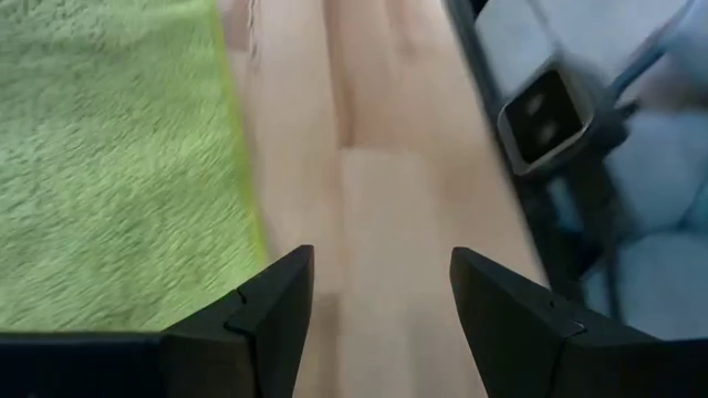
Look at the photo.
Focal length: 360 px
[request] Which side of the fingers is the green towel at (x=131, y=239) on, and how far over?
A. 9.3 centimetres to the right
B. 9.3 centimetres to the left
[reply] B
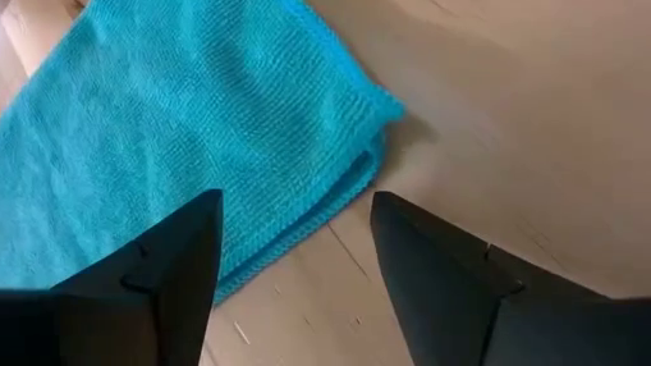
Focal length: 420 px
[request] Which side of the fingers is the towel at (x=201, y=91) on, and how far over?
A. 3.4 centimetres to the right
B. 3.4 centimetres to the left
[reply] B
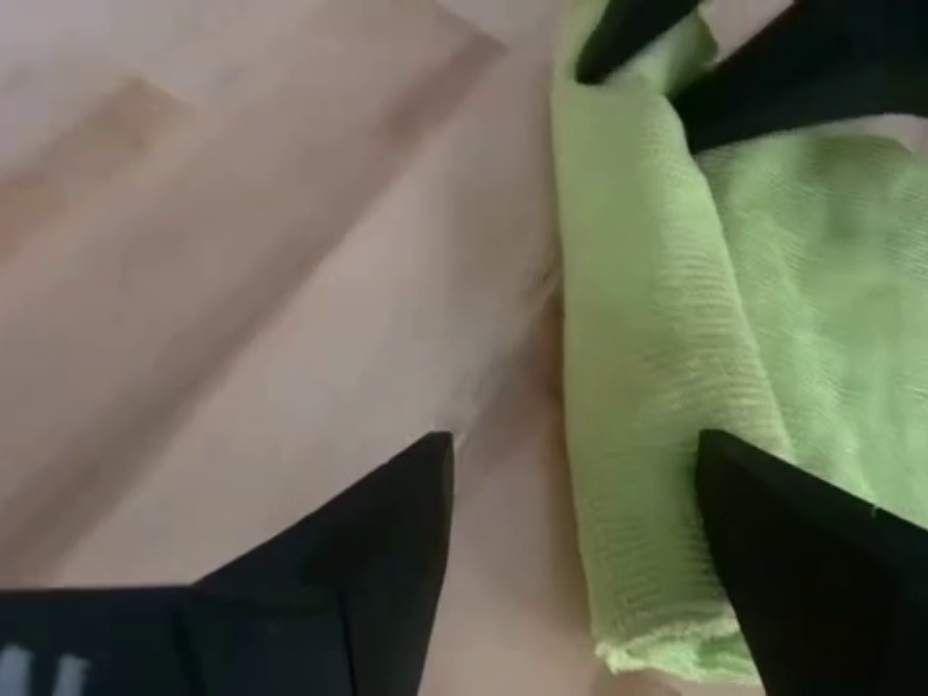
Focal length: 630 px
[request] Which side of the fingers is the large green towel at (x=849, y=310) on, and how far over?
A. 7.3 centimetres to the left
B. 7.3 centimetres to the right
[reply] B
